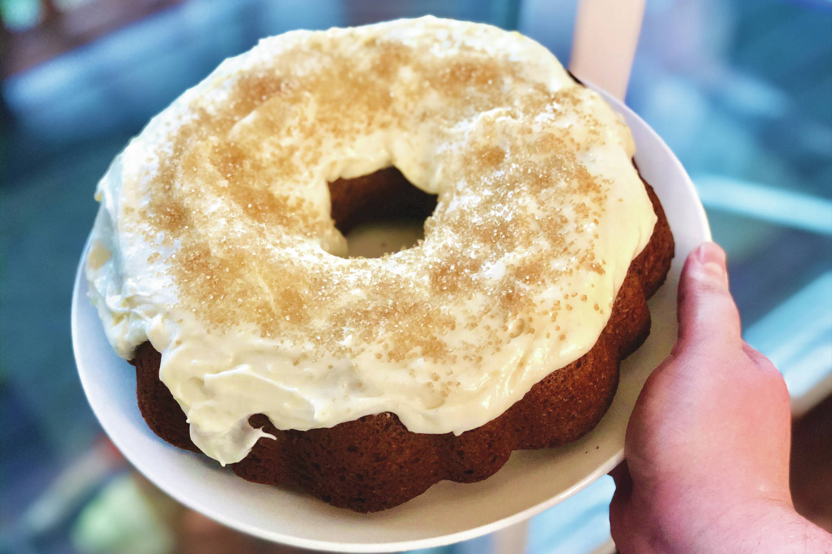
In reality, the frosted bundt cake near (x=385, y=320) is 24.5cm wide.
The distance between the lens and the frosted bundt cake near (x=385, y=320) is 38.3cm.
